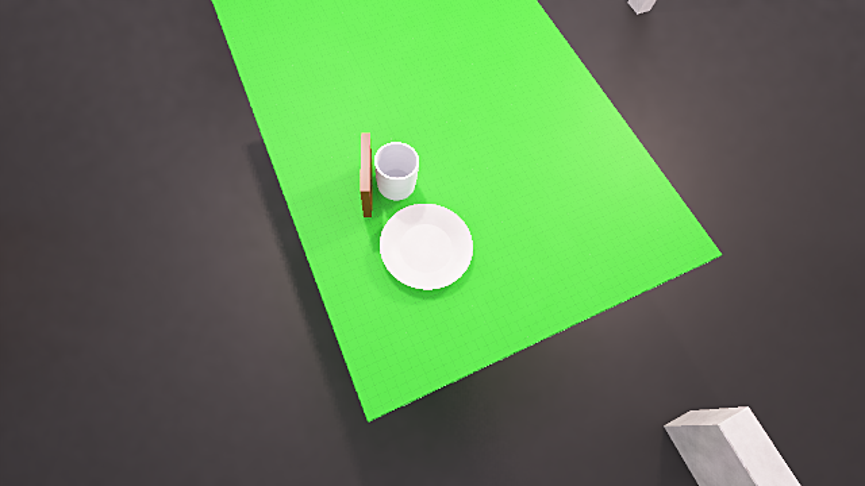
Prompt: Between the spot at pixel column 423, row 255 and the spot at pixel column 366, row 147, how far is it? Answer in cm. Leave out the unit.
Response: 28.6

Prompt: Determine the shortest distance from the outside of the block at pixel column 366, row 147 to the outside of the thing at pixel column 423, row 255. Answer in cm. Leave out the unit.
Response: 4.5

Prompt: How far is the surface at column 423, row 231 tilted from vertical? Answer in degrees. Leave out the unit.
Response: 89

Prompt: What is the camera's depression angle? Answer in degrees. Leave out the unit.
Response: 66

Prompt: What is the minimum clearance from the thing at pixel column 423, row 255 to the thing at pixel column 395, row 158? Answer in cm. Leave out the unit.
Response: 3.2

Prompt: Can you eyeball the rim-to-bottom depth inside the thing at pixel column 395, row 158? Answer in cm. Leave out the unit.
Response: 10.5

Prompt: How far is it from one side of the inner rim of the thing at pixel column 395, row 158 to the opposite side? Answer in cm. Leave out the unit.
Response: 9.5

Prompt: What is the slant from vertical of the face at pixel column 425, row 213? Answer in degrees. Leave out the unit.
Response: 65

